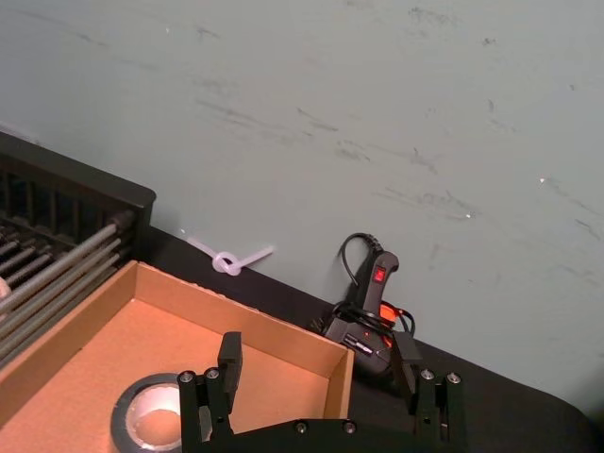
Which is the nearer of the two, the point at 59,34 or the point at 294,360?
the point at 294,360

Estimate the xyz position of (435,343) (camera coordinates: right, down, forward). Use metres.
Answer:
(0.140, 0.120, 0.397)

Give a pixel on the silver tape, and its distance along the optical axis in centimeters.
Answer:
(145, 417), 24.6 centimeters

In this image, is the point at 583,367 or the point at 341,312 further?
the point at 583,367

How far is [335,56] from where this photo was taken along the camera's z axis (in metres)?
0.301

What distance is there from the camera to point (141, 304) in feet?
1.067

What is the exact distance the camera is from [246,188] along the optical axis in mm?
376

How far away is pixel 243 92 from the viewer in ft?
1.099

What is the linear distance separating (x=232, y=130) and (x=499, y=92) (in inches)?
9.02

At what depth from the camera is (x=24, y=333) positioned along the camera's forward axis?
0.222m

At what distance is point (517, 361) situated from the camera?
379 millimetres

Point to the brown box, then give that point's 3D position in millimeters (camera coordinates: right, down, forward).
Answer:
(235, 305), at (-57, 61, 309)

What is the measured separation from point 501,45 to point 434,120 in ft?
0.221

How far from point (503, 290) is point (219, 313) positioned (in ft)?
0.863

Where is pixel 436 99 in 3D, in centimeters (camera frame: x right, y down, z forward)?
(10.5, -10.6, 29.5)

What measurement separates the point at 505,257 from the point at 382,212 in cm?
11.7

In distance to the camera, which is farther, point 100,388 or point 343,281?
point 343,281

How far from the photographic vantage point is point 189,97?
351 mm

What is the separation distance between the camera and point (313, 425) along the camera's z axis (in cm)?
12.2
